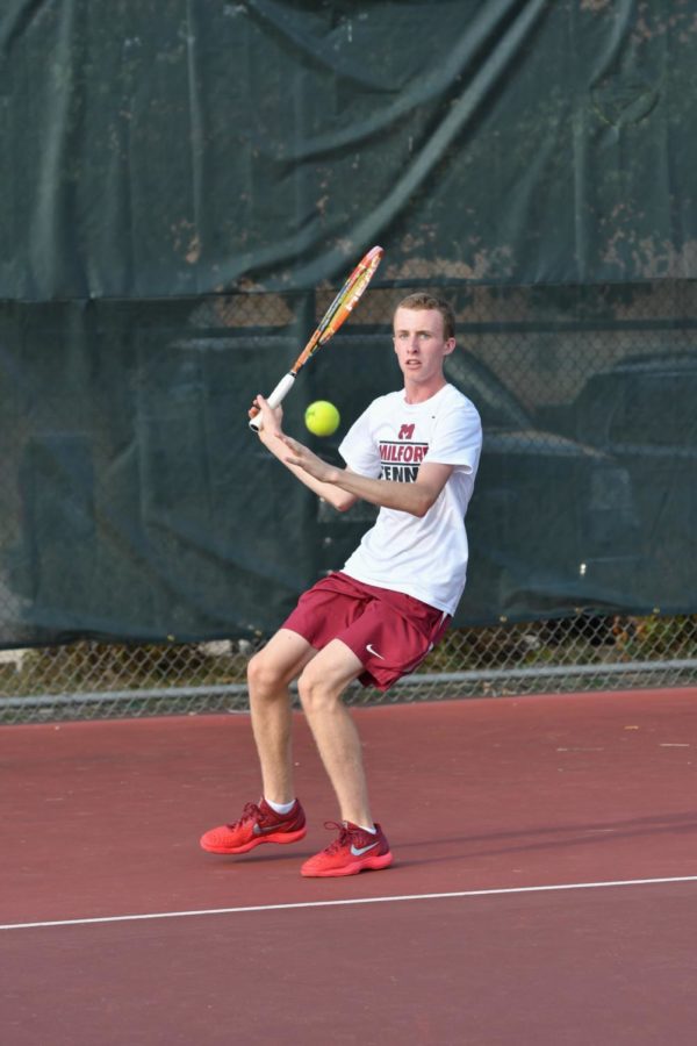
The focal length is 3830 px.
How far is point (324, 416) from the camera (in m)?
10.750
